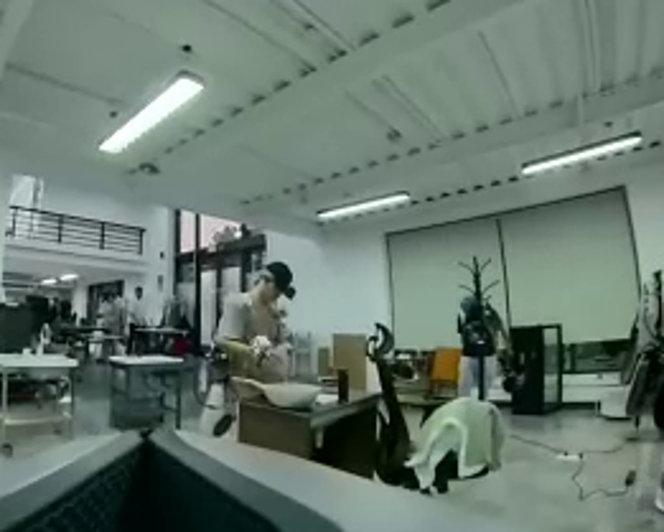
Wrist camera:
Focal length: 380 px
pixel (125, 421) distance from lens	332 centimeters
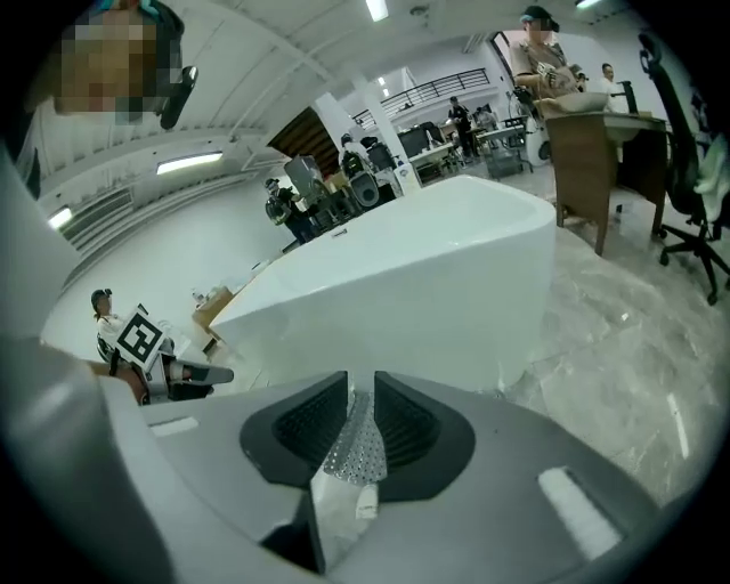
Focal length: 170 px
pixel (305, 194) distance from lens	321 centimeters
